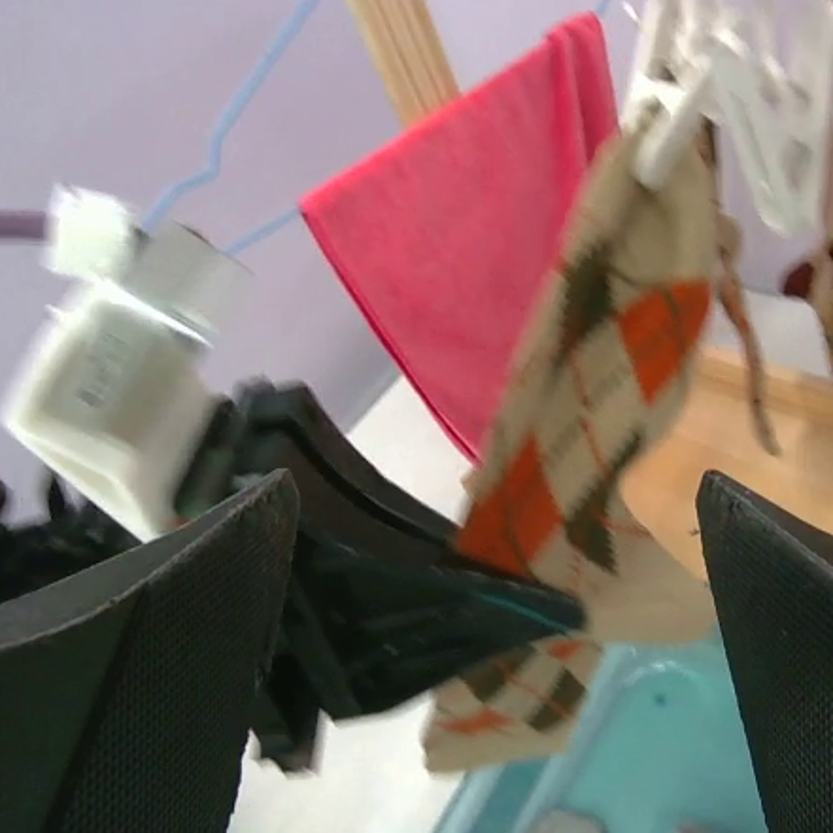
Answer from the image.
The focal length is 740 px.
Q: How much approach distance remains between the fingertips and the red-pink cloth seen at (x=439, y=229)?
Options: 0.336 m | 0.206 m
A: 0.336 m
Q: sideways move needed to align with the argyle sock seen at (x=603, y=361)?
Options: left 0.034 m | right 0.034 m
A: right 0.034 m
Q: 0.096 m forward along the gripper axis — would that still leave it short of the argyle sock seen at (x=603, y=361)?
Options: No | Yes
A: No
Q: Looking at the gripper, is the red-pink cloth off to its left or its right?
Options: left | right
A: left
